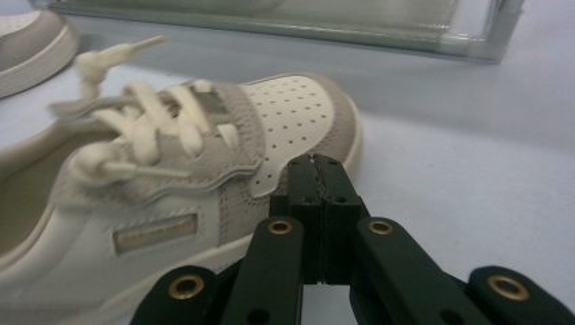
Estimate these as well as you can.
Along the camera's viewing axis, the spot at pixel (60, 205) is 3.2 inches out.
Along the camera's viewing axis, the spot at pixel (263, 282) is 2.1 inches out.
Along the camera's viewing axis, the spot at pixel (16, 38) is 9.1 inches out.
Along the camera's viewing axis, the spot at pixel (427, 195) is 5.1 inches out.
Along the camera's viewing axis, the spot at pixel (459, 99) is 6.2 inches out.
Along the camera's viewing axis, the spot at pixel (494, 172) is 5.1 inches out.
